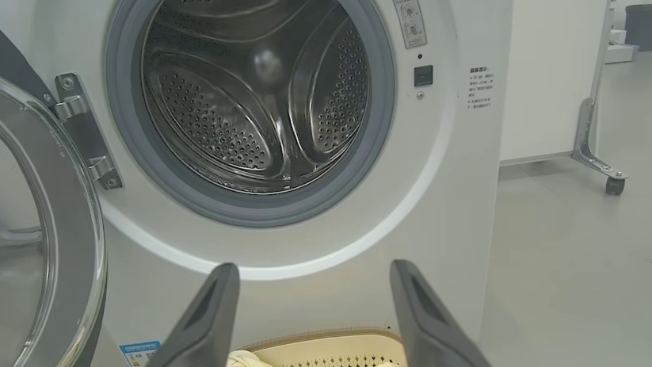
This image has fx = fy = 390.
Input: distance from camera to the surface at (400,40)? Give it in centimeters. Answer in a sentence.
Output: From the viewpoint of this photo, the surface at (400,40) is 46.7 centimetres away.
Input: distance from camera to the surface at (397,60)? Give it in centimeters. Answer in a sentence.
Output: From the viewpoint of this photo, the surface at (397,60) is 47.5 centimetres away.
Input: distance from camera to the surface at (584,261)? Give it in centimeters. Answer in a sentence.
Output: From the viewpoint of this photo, the surface at (584,261) is 86.4 centimetres away.
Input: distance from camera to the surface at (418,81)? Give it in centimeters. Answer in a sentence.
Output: From the viewpoint of this photo, the surface at (418,81) is 48.4 centimetres away.
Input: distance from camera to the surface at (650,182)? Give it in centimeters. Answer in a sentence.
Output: From the viewpoint of this photo, the surface at (650,182) is 116.5 centimetres away.
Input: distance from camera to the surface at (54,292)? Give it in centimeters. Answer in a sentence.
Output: From the viewpoint of this photo, the surface at (54,292) is 34.2 centimetres away.
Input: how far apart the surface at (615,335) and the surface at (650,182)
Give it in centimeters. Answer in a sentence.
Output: Taking depth into account, the surface at (615,335) and the surface at (650,182) are 72.2 centimetres apart.
